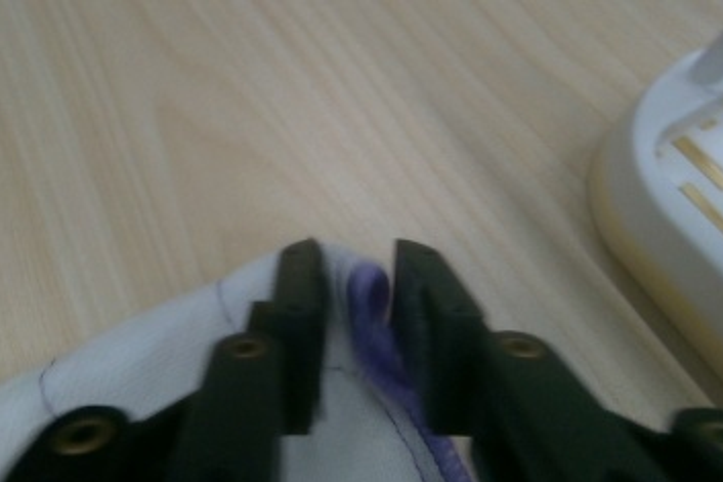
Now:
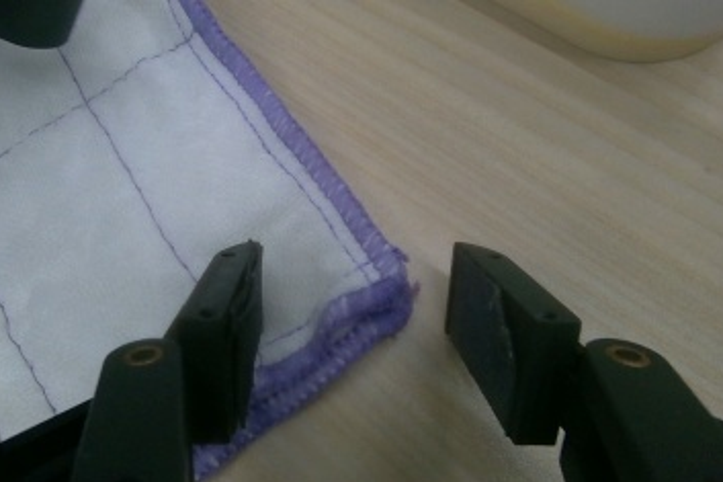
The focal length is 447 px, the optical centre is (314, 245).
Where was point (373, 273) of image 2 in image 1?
moved
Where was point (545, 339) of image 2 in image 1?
on the gripper
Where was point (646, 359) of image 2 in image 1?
on the gripper
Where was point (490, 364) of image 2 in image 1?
on the gripper
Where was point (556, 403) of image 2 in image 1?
on the gripper
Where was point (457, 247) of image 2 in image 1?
on the gripper
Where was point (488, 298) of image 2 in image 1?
on the gripper
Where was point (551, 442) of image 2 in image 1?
on the gripper
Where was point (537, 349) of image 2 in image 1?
on the gripper
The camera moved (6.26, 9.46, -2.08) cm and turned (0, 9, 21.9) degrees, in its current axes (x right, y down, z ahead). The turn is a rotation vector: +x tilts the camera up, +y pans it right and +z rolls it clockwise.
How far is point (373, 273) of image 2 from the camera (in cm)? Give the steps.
Same point in image 1: it moved, so can't triangulate
Estimated depth ≈ 9.4 cm
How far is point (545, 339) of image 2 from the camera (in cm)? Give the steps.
Same point in image 1: it moves with the camera, so can't triangulate
Estimated depth ≈ 6.4 cm
